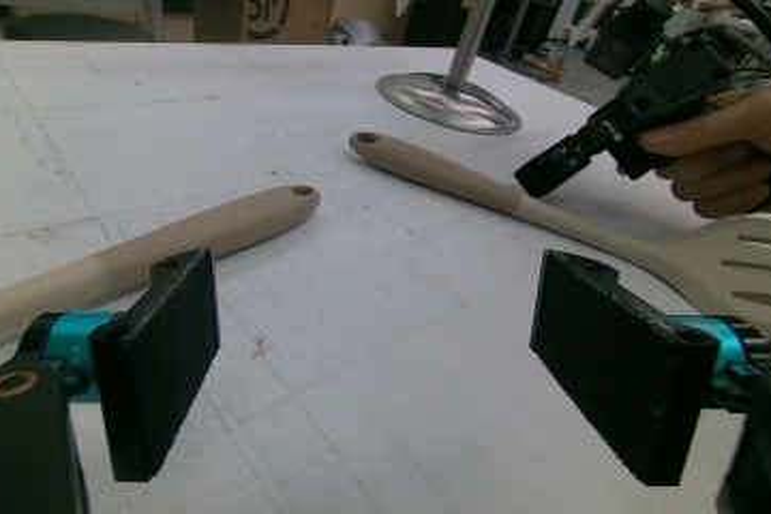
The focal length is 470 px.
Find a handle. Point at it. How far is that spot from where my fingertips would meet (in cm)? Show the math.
Where the fingertips would meet: pixel (374, 283), depth ≈ 11.2 cm
Handle: pixel (230, 228), depth ≈ 20.6 cm
Ahead = object depth − fingertip depth = 20.6 − 11.2 = 9.4 cm
Right of the fingertips ≈ -5.5 cm
Down from the fingertips ≈ -1.9 cm
Straight-line distance = √(ahead² + right² + down²) = √(9.4² + (-5.5)² + (-1.9)²) = 11.1 cm
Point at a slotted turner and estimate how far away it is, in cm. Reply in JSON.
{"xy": [724, 273], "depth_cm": 25.5}
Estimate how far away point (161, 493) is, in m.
0.13
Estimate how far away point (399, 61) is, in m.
0.60
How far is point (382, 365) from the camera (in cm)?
17.9
